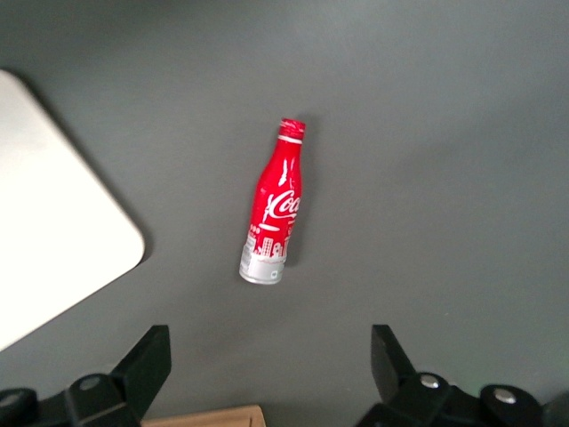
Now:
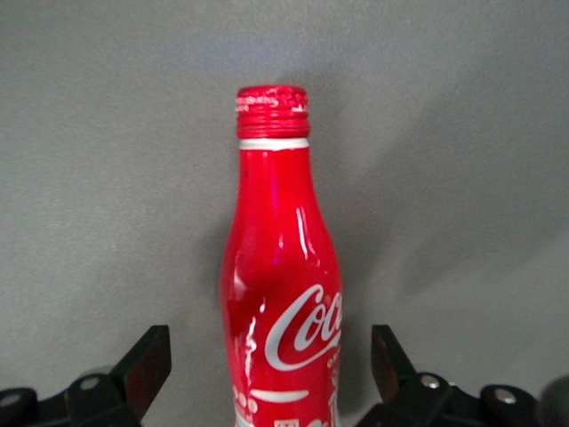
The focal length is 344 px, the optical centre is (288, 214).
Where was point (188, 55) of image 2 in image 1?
[266, 99]
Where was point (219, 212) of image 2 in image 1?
[261, 160]
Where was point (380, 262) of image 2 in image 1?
[319, 196]
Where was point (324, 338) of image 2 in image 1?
[289, 211]
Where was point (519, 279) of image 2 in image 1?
[372, 218]
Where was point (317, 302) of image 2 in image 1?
[291, 196]
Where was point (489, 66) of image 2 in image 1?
[375, 131]
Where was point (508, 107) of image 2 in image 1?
[380, 148]
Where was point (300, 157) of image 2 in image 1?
[297, 146]
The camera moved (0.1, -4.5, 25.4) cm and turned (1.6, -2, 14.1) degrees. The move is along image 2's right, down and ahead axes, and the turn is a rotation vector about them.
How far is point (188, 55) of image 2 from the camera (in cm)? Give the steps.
Same point in image 1: (266, 99)
Lens distortion: small
Without the rotation = (266, 99) rotated by (-1.6, 2, -14.1) degrees = (252, 117)
Shift in x = 252 - 188 = 64 px
Pixels from centre = 252 - 288 = -36 px
Depth = (focal length · move right - pixels from centre · move ahead) / shift = (344 · 0.1 - (-36) · 25.4) / 64 = (34.4 - (-914.4)) / 64 = 948.8 / 64 = 14.8 cm
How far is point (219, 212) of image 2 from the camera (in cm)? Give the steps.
Same point in image 1: (261, 160)
Lens distortion: small
Without the rotation = (261, 160) rotated by (-1.6, 2, -14.1) degrees = (262, 177)
Shift in x = 262 - 219 = 43 px
Pixels from centre = 262 - 288 = -26 px
Depth = (focal length · move right - pixels from centre · move ahead) / shift = (344 · 0.1 - (-26) · 25.4) / 43 = (34.4 - (-660.4)) / 43 = 694.8 / 43 = 16.2 cm
